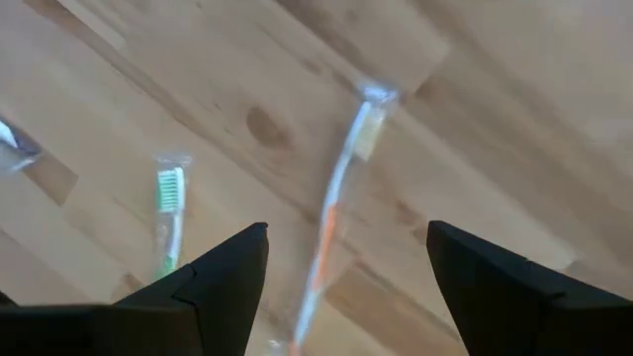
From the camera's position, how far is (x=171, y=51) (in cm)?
20.6

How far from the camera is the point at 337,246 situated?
21.5 cm

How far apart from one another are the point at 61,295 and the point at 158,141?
15.9 cm

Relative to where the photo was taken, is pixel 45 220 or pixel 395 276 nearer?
pixel 395 276

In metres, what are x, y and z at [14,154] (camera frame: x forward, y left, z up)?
(0.231, 0.225, 0.017)

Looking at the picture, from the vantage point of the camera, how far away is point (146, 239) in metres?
0.235

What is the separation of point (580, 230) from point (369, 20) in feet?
0.585

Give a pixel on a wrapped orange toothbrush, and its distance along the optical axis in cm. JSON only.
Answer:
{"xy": [332, 213], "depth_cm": 21.0}

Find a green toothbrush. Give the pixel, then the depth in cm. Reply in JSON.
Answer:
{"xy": [168, 213], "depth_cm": 22.4}

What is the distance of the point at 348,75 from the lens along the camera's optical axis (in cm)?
19.3

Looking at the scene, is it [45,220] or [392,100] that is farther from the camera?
[45,220]

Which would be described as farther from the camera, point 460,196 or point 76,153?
point 76,153

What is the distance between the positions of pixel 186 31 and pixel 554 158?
0.777 ft

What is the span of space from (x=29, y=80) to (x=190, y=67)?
0.122 meters

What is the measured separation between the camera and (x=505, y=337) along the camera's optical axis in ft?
0.228

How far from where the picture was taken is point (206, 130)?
0.212 m

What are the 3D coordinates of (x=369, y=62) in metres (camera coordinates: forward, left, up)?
(0.190, -0.028, 0.068)

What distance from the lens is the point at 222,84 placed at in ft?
0.673

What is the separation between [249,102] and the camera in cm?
20.5
